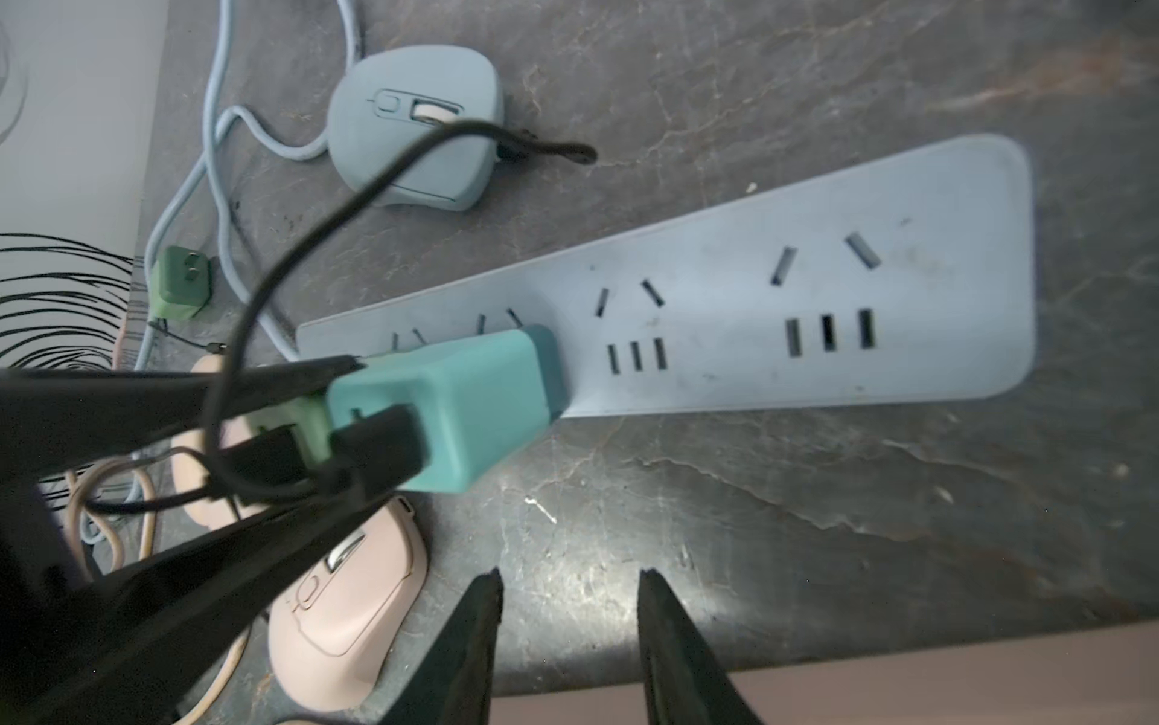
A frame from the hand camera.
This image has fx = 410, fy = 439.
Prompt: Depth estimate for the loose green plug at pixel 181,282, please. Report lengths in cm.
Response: 31.3 centimeters

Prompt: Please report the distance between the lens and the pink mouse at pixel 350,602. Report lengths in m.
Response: 0.162 meters

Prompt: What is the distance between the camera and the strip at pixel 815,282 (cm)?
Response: 8.2 centimeters

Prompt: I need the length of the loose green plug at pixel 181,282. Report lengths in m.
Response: 0.057 meters

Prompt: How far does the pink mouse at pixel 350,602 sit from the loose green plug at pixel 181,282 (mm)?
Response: 298 millimeters

